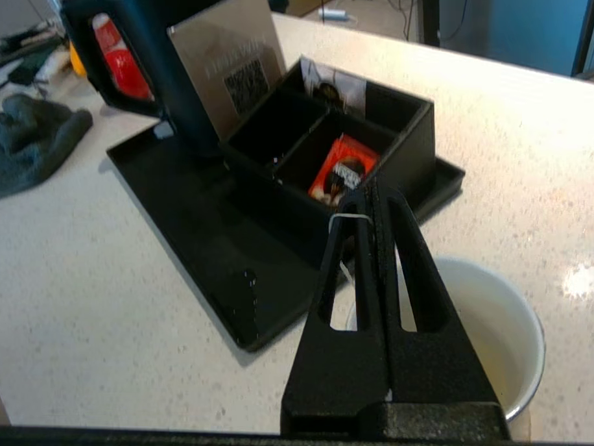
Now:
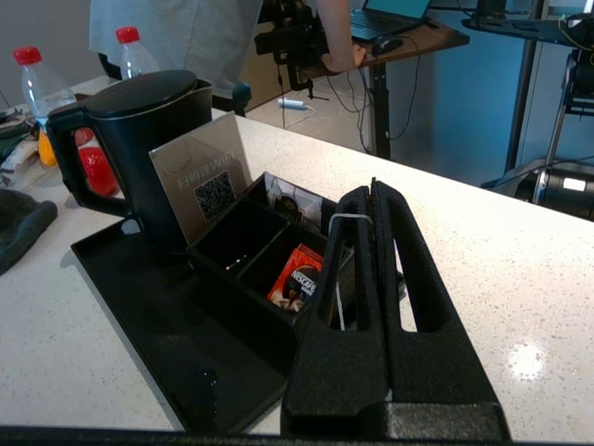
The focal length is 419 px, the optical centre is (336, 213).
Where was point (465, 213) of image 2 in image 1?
[533, 102]
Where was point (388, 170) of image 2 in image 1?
[444, 60]
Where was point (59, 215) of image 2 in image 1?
[94, 123]
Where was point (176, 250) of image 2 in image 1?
[211, 151]
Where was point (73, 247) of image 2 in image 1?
[109, 152]
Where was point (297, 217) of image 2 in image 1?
[339, 106]
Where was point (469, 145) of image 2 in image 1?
[530, 48]
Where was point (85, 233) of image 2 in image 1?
[119, 138]
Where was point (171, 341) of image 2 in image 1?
[209, 242]
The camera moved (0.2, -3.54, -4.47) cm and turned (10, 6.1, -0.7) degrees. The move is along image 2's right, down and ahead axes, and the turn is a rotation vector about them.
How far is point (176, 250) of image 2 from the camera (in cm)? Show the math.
In image 1: (211, 151)
Lens distortion: small
Corrected for the turn = (211, 151) rotated by (-10, -6.1, 0.7) degrees = (163, 222)
Disparity in y = 222 - 250 = -28 px
Pixels from centre = 222 - 213 = 9 px
Depth = (focal length * move down - pixels from centre * move ahead) / disparity = (419 * (-3.54) - 9 * (-4.47)) / (-28) = (-1483.26 - (-40.23)) / (-28) = -1443.03 / (-28) = 51.5 cm
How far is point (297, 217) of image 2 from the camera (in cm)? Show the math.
In image 1: (339, 106)
Lens distortion: small
Corrected for the turn = (339, 106) rotated by (-10, -6.1, 0.7) degrees = (296, 181)
Disparity in y = 181 - 217 = -36 px
Pixels from centre = 181 - 213 = -32 px
Depth = (focal length * move down - pixels from centre * move ahead) / disparity = (419 * (-3.54) - (-32) * (-4.47)) / (-36) = (-1483.26 - 143.04) / (-36) = -1626.3 / (-36) = 45.2 cm
